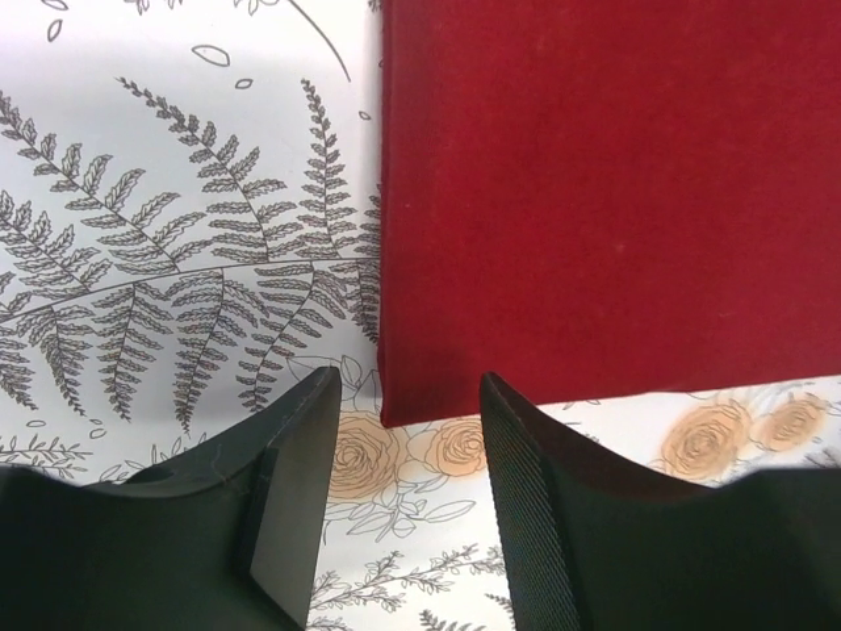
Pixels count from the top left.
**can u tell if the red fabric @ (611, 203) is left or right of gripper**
Right

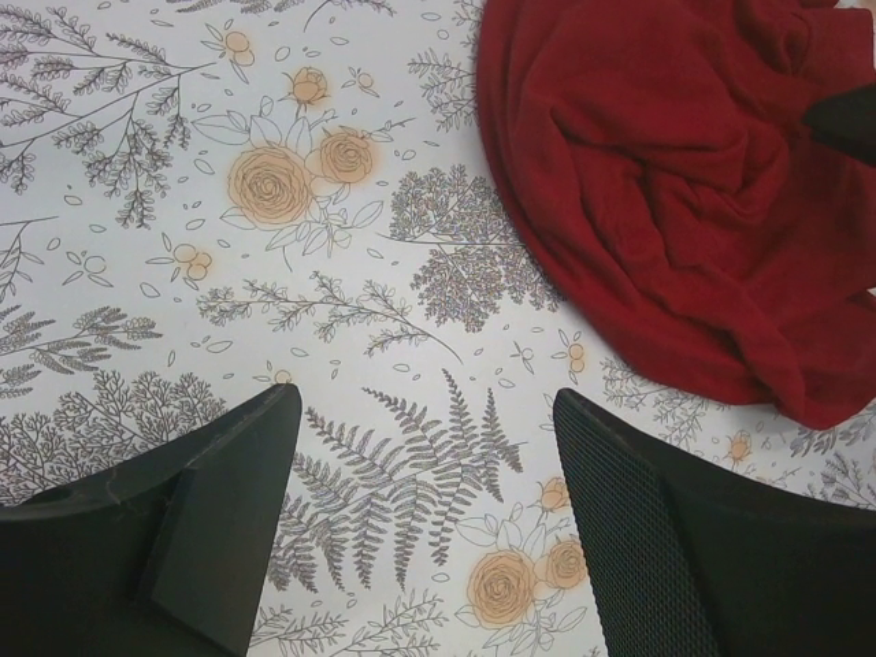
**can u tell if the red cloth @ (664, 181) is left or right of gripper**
Right

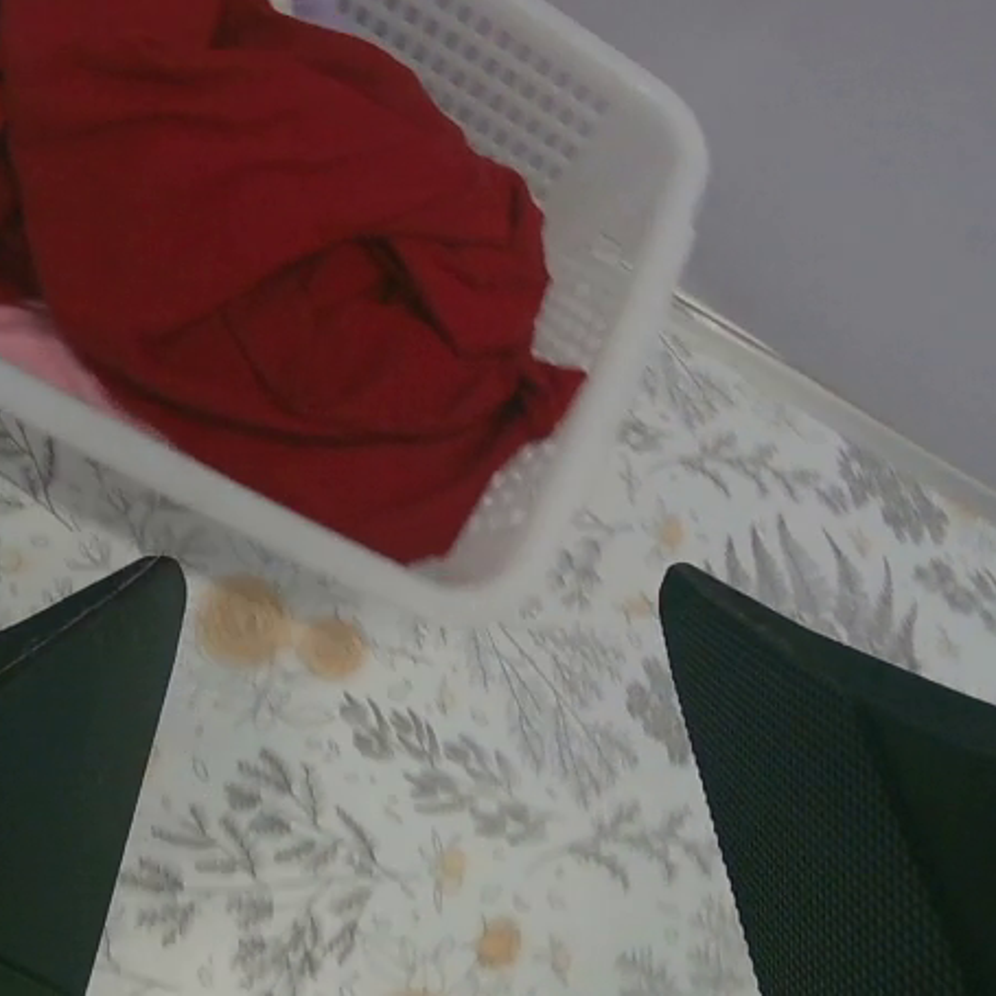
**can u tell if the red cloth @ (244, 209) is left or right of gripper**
Left

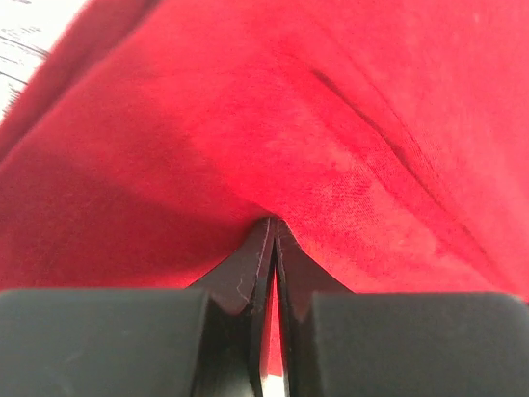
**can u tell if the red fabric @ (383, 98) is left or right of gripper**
Right

